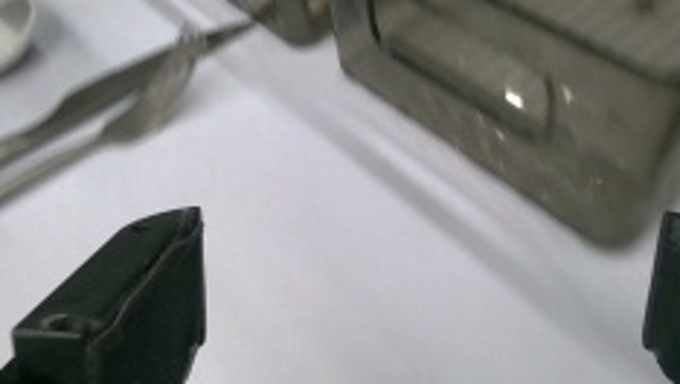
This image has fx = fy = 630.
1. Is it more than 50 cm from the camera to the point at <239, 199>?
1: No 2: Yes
1: No
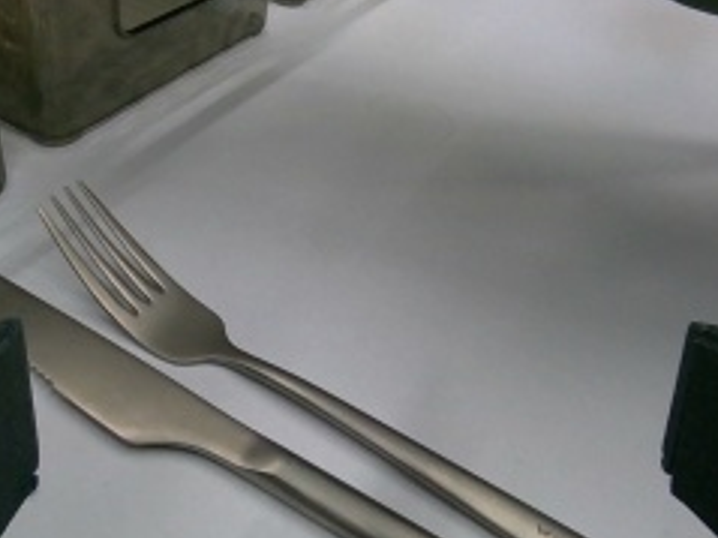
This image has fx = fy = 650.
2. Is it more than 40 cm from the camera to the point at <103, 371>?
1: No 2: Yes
1: No
